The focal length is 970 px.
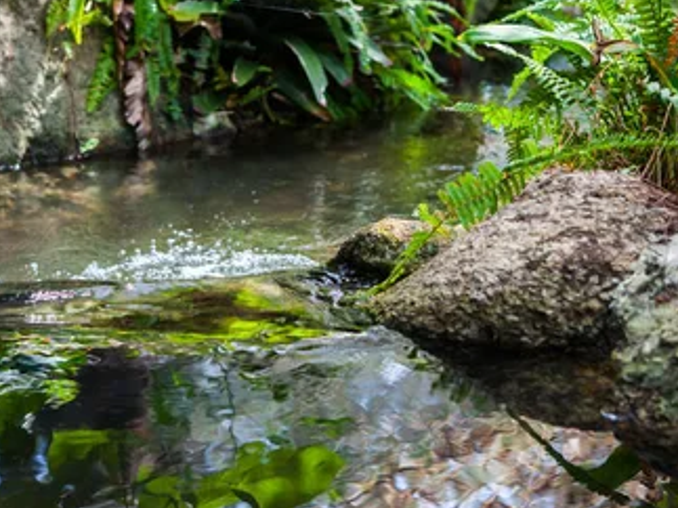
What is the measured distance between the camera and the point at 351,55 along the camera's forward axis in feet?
16.5

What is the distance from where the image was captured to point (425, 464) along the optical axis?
152 cm

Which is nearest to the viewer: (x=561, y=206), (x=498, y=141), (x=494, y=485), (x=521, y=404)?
(x=494, y=485)

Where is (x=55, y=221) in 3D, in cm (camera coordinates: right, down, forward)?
(-101, -12, 338)

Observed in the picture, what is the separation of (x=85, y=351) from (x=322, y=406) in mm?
516

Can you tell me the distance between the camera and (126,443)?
1.52 meters

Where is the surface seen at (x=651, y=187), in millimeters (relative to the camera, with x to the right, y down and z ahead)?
(690, -147, 2198)

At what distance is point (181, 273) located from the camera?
2845mm

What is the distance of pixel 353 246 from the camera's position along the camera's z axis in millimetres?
2674

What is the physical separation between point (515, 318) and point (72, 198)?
2.18 m

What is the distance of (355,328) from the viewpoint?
2.17 m

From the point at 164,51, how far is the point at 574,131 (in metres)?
2.40

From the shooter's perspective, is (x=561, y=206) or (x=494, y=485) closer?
(x=494, y=485)

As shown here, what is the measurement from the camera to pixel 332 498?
55.1 inches

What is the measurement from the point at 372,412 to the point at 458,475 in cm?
25

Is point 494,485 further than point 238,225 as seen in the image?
No

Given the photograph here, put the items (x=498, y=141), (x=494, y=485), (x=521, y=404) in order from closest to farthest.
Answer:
1. (x=494, y=485)
2. (x=521, y=404)
3. (x=498, y=141)

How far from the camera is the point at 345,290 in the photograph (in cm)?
253

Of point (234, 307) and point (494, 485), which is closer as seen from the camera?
point (494, 485)

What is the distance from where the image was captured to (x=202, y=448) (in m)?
1.53

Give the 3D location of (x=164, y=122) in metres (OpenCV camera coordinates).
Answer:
(-0.83, -0.63, 4.57)

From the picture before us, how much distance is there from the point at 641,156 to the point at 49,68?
2.84 metres

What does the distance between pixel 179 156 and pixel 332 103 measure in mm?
1033
